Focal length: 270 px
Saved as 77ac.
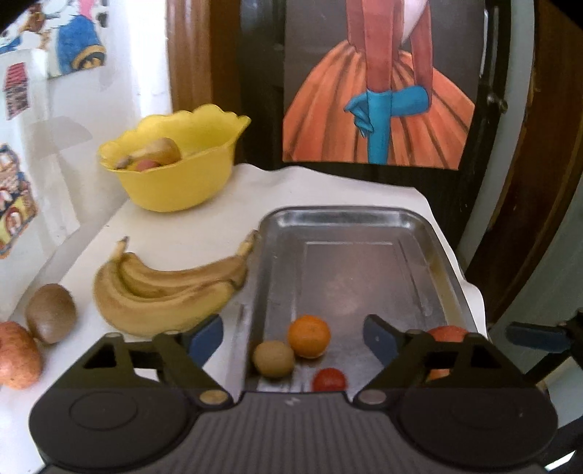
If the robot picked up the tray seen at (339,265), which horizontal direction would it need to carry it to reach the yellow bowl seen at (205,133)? left
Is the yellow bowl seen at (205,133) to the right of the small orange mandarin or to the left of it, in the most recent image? left
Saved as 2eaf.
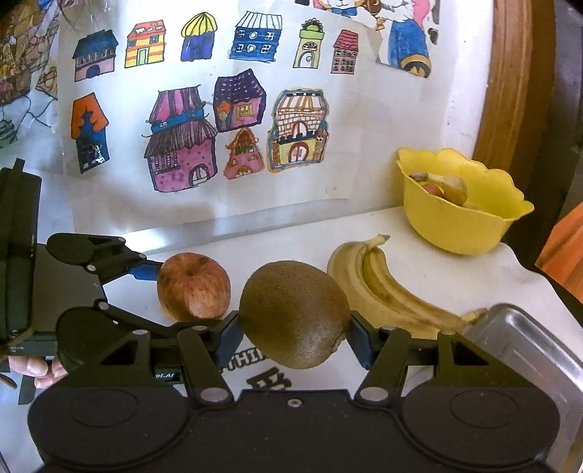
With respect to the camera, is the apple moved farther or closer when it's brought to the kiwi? closer
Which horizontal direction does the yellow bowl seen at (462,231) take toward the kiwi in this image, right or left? left
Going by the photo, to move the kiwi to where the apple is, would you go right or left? left
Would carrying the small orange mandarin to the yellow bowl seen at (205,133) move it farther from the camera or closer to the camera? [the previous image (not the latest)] farther
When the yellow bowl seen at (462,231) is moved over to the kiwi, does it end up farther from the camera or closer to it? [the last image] closer
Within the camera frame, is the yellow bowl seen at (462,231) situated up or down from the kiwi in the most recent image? up
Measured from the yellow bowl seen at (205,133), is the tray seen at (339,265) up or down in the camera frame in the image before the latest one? down
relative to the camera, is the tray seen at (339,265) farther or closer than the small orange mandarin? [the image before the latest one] farther
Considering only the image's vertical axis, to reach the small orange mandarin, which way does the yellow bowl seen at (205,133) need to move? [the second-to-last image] down
